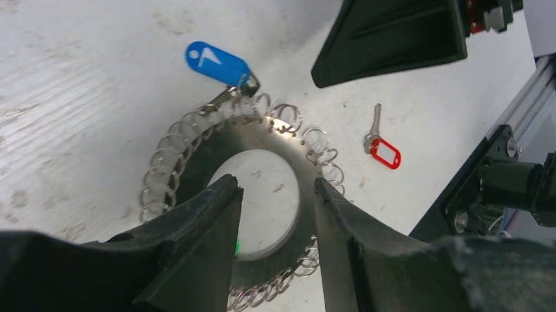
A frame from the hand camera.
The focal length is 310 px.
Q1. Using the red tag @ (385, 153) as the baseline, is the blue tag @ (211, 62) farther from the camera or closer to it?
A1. closer

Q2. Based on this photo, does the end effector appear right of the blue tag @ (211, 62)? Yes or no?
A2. yes

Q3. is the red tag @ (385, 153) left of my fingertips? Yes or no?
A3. no

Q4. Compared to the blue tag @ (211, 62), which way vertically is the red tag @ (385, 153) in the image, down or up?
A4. down

